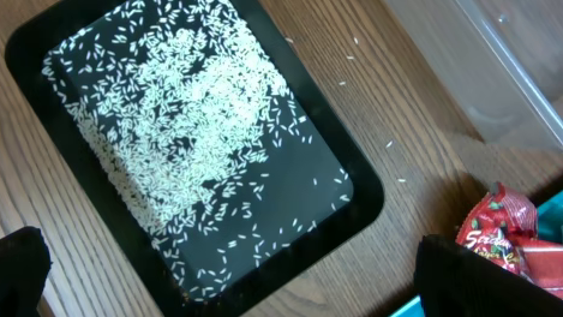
Ignoring left-right and up-down, how far ahead of the fingers along the approach axis is the rice-strewn black tray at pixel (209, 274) in centimeters? Approx. 15.5 cm.
How should I move — left/right, up/down — so the gripper aims at the rice-strewn black tray in centimeters? 1.9 cm left, then 18.5 cm down.
